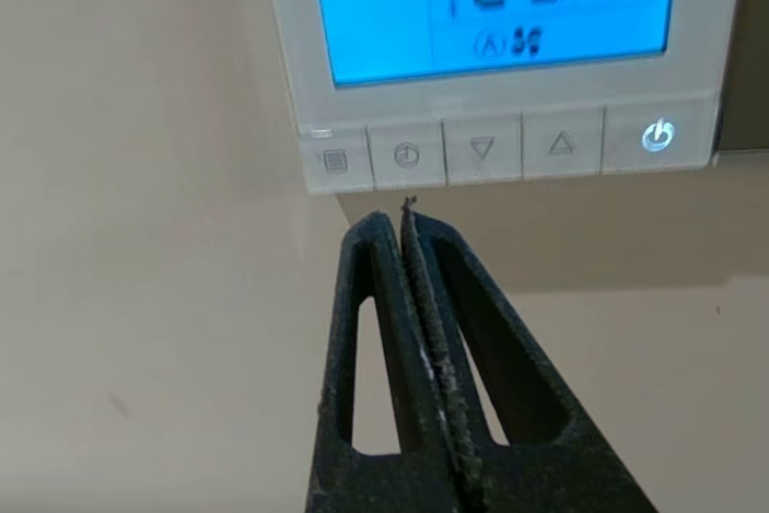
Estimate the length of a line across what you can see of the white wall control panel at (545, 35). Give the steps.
Physical size ≈ 8.0 cm
Endpoints: (279, 35), (731, 35)
Size in pixels = 731 − 279 = 452 px
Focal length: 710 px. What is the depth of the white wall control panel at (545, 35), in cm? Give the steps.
Distance = focal length × physical size / size in pixels = 710 × 8.0 / 452 = 12.6 cm
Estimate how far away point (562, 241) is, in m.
0.17
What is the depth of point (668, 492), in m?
0.20
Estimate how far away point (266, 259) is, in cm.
18.8
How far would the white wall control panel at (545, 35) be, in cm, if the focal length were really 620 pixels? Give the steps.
Distance = focal length × physical size / size in pixels = 620 × 8.0 / 452 = 11.0 cm
